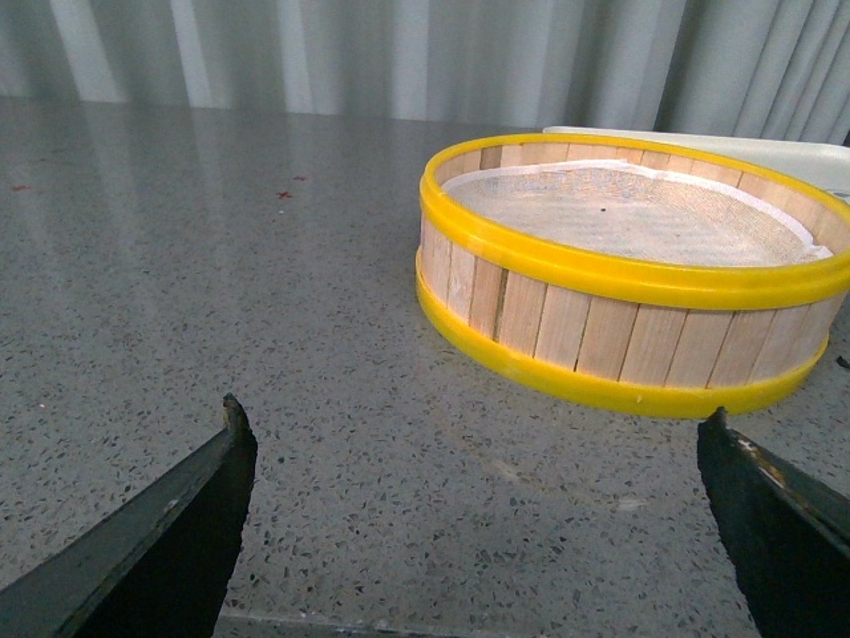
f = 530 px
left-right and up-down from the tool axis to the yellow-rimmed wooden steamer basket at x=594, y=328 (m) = right 0.06, then down 0.04
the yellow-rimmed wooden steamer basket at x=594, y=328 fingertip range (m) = 0.12
